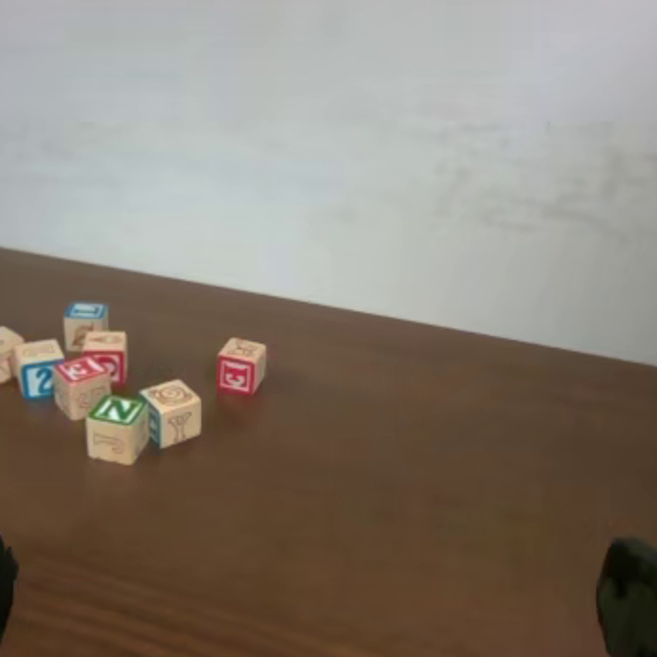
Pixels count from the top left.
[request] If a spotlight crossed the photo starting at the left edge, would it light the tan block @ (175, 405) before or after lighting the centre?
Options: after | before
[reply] before
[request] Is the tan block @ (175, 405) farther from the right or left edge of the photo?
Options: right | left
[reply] right
